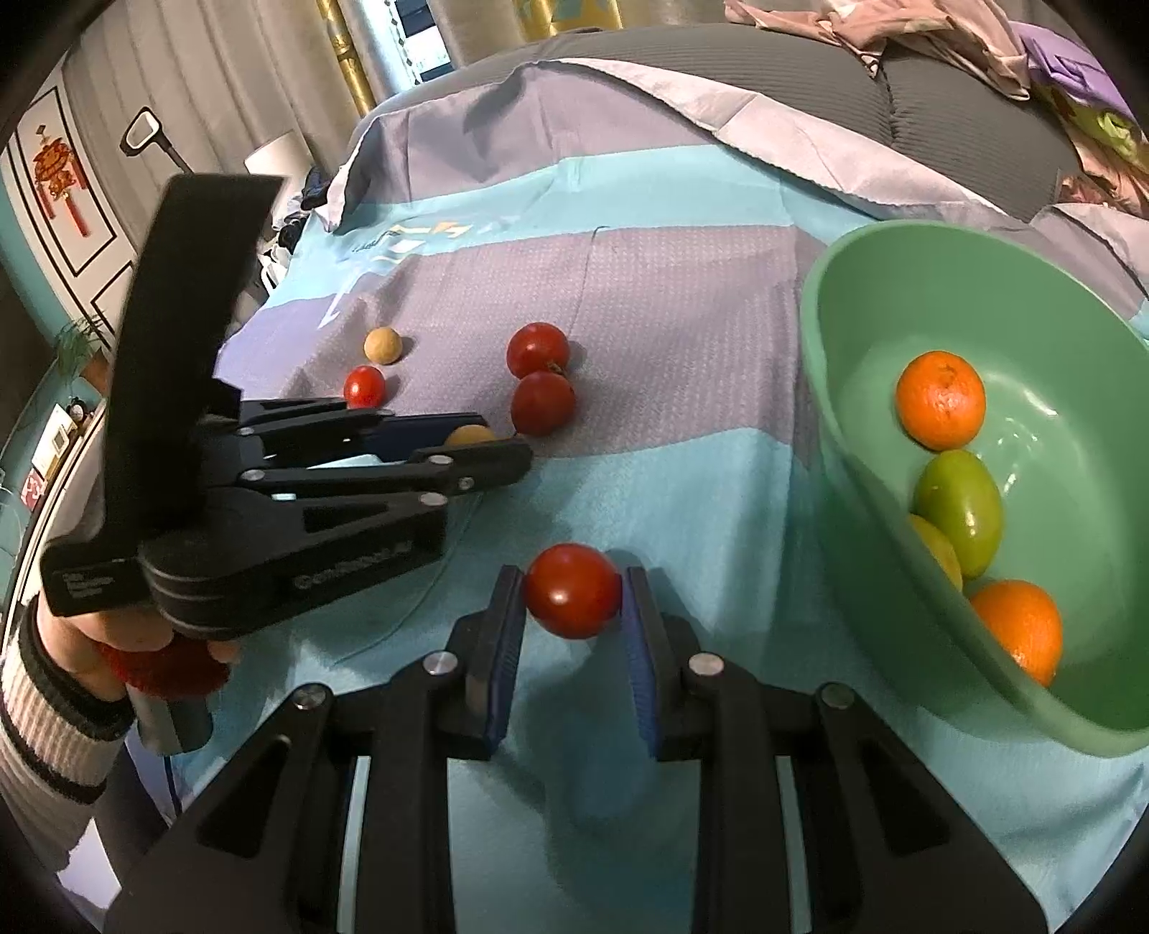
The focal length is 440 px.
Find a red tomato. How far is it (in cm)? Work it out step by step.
Location: (572, 588)
Edge pixels: (538, 555), (605, 622)
Apparent size = √((605 - 538)² + (622 - 555)²) = 95 px
Actual size ≈ 2.6 cm
Distance = focal length × actual size / apparent size = 440 × 2.6 / 95 = 12.0 cm
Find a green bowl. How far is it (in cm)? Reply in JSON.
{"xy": [899, 289], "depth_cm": 13.6}
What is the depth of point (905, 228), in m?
0.120
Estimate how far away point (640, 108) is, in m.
0.346
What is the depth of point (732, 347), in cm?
17.2
